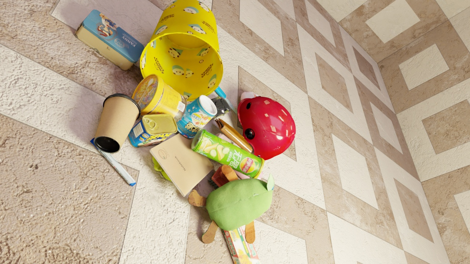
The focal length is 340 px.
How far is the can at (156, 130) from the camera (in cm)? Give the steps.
Opposite edges: (128, 135), (176, 124)
True span across the line of sight ≈ 12.9 cm
Span in the image = √((176 − 128)² + (135 − 124)²) = 49 px
Depth = focal length × true span ÷ span in the image = 340 × 12.9 ÷ 49 = 89.5 cm
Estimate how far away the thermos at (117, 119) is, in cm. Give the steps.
Opposite edges: (128, 96), (98, 148)
True span across the line of sight ≈ 14.4 cm
Span in the image = √((128 − 98)² + (148 − 96)²) = 60 px
Depth = focal length × true span ÷ span in the image = 340 × 14.4 ÷ 60 = 81.6 cm
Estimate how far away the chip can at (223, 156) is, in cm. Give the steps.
Opposite edges: (193, 137), (261, 171)
True span across the line of sight ≈ 22.4 cm
Span in the image = √((261 − 193)² + (171 − 137)²) = 76 px
Depth = focal length × true span ÷ span in the image = 340 × 22.4 ÷ 76 = 100.2 cm
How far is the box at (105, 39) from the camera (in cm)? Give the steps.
Opposite edges: (83, 20), (137, 61)
True span across the line of sight ≈ 19.0 cm
Span in the image = √((137 − 83)² + (61 − 20)²) = 68 px
Depth = focal length × true span ÷ span in the image = 340 × 19.0 ÷ 68 = 95.0 cm
